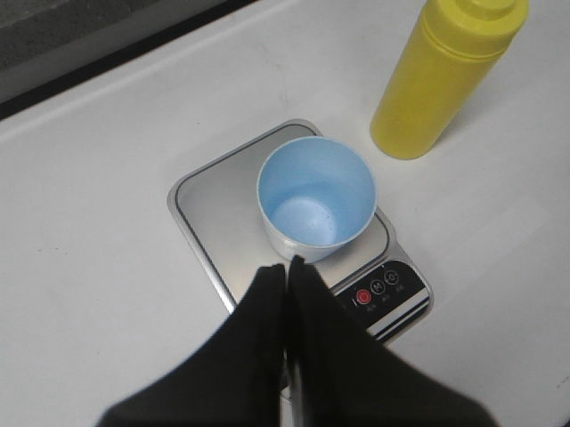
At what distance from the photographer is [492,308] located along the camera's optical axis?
1.227ft

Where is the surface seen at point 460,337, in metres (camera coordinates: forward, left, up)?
(0.363, -0.144, -0.119)

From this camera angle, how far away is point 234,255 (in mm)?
340

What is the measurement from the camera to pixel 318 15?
48.8 cm

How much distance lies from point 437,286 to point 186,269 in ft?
0.708

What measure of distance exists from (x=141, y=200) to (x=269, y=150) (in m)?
0.125

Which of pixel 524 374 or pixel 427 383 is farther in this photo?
pixel 524 374

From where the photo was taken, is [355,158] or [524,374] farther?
[524,374]

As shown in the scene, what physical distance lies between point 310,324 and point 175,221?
0.989 feet

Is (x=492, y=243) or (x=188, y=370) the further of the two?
(x=492, y=243)

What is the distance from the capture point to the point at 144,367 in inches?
13.30

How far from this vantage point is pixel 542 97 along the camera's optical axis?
0.467 metres

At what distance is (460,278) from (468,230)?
0.153 feet

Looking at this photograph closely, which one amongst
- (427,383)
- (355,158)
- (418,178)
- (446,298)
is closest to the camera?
(427,383)

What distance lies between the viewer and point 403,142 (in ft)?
1.287

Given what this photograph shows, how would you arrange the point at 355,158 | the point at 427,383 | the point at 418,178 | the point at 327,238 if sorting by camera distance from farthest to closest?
the point at 418,178
the point at 327,238
the point at 355,158
the point at 427,383

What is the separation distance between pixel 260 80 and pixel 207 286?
0.216 m

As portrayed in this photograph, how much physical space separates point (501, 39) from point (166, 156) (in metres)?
0.288

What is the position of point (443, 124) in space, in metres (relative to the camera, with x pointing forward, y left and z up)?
(0.361, -0.129, 0.057)

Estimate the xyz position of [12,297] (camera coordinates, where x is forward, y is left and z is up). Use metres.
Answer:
(0.351, 0.218, -0.083)

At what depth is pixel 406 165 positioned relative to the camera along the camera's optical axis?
0.422 meters

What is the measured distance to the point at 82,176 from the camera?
39.7 cm

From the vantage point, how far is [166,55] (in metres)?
0.458
